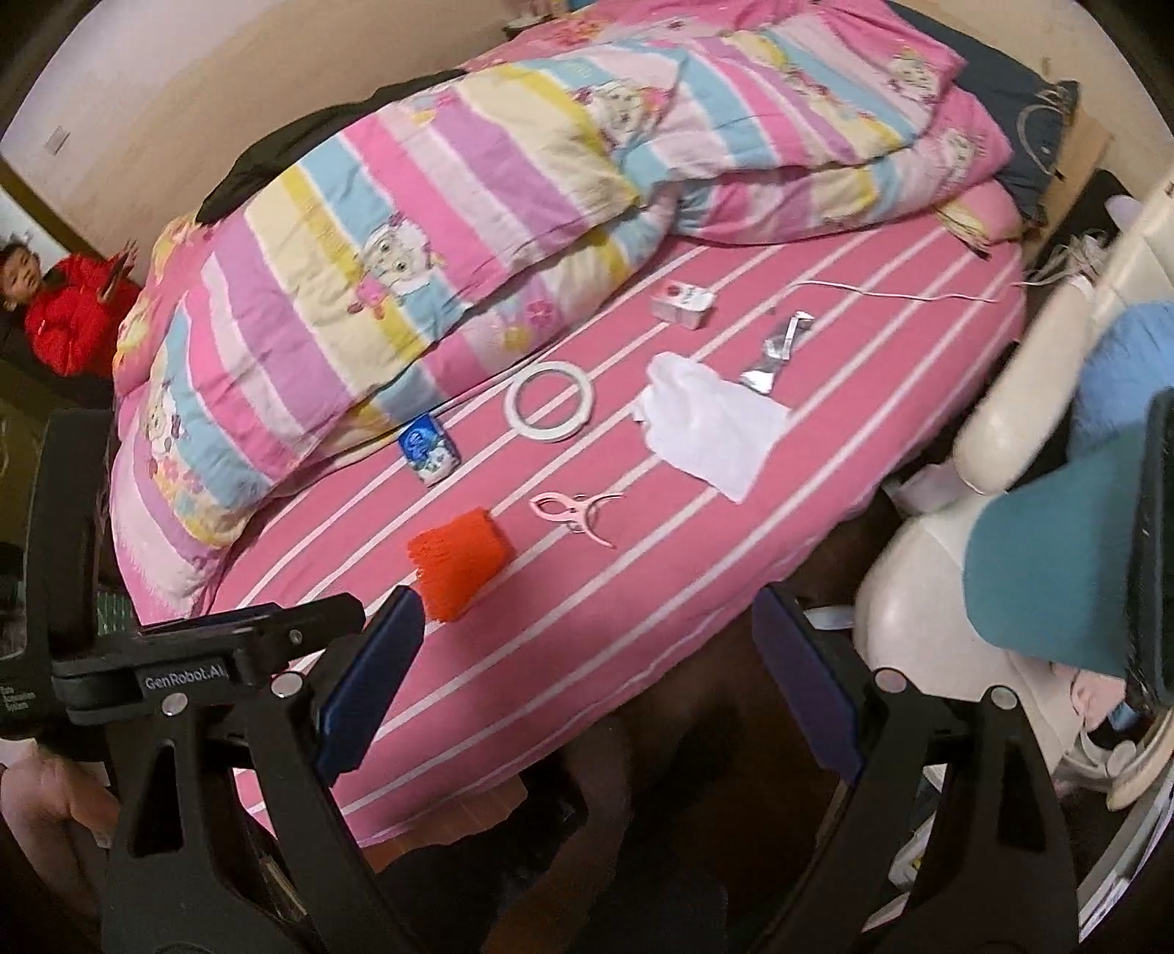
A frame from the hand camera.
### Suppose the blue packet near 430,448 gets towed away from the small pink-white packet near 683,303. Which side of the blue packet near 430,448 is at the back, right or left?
Right

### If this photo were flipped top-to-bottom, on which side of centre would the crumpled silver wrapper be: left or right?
Right

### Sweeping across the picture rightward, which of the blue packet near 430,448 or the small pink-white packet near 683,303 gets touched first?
The blue packet

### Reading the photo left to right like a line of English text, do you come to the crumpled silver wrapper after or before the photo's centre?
After

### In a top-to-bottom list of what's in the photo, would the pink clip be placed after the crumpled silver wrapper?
Yes

